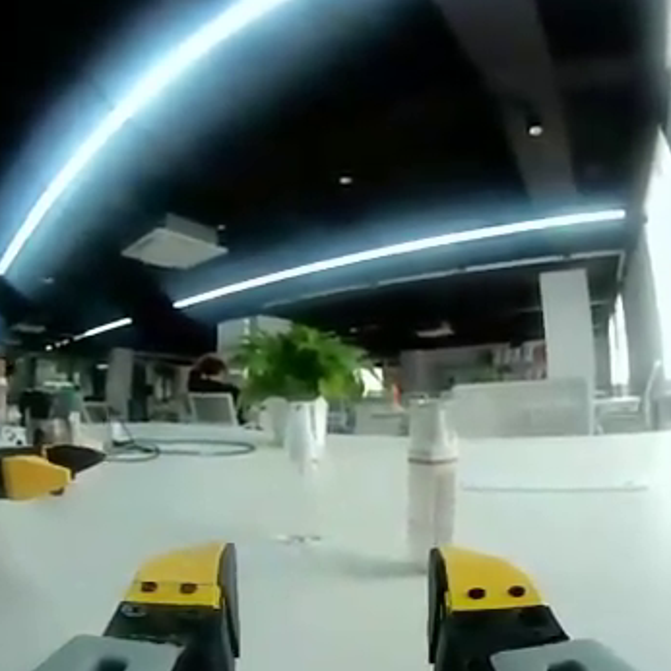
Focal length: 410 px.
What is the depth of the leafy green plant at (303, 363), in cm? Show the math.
True size ~ 32.8 cm
Opposite edges: (233, 363), (363, 363)
Size in pixels = 363 - 233 = 130 px
Depth = focal length * true size / size in pixels = 410 * 32.8 / 130 = 103.4 cm
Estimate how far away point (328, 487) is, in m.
0.56
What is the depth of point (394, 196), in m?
3.48
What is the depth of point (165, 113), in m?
2.30
